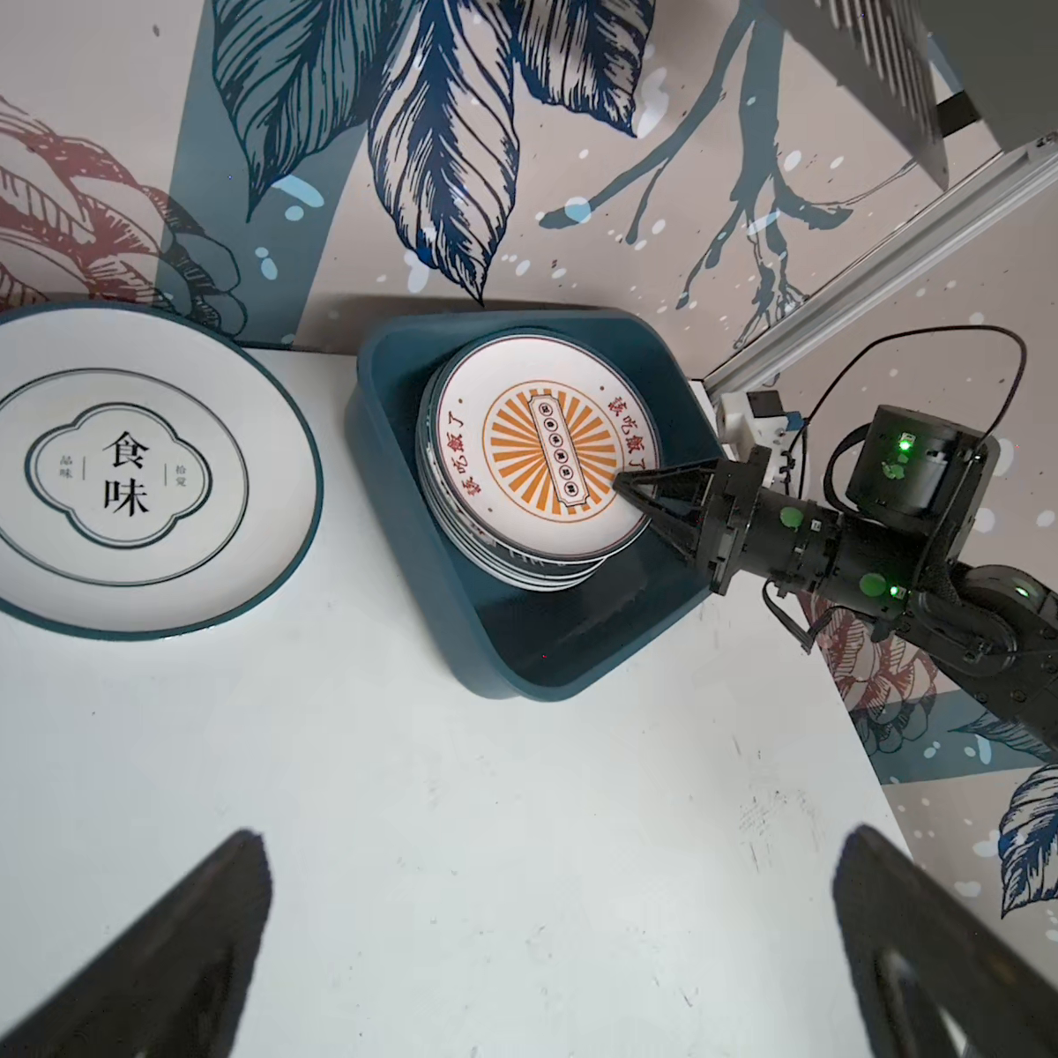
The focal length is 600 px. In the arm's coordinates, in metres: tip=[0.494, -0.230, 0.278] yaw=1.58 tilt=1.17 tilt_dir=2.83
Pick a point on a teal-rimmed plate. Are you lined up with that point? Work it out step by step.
Teal-rimmed plate: at (109, 479)
Spot straight below the gripper: (196, 917)
Offset right in the picture ≈ -0.096 m
Offset up in the picture ≈ 0.177 m
Picture right, in the arm's axes = (cos(yaw), sin(yaw)) = (cos(1.58), sin(1.58)) = (-0.009, 1.000)
Picture up, in the arm's axes = (-sin(yaw), cos(yaw)) = (-1.000, -0.009)
Move = offset right · picture right + offset up · picture up = -0.096 · (-0.009, 1.000) + 0.177 · (-1.000, -0.009) = (-0.176, -0.098) m
New position = tip + move = (0.494, -0.230) + (-0.176, -0.098) = (0.318, -0.328) m
Distance to move = √((-0.176)² + (-0.098)²) = 0.201 m
Lined up (within 0.02 m)? 0.201 ≥ 0.02, so no
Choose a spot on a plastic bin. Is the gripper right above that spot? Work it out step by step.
Plastic bin: at (532, 644)
Spot straight below the gripper: (196, 917)
Offset right in the picture ≈ 0.173 m
Offset up in the picture ≈ 0.159 m
Picture right, in the arm's axes = (cos(yaw), sin(yaw)) = (cos(1.58), sin(1.58)) = (-0.009, 1.000)
Picture up, in the arm's axes = (-sin(yaw), cos(yaw)) = (-1.000, -0.009)
Move = offset right · picture right + offset up · picture up = 0.173 · (-0.009, 1.000) + 0.159 · (-1.000, -0.009) = (-0.161, 0.172) m
New position = tip + move = (0.494, -0.230) + (-0.161, 0.172) = (0.333, -0.058) m
Distance to move = √((-0.161)² + 0.172²) = 0.236 m
Lined up (within 0.02 m)? 0.236 ≥ 0.02, so no
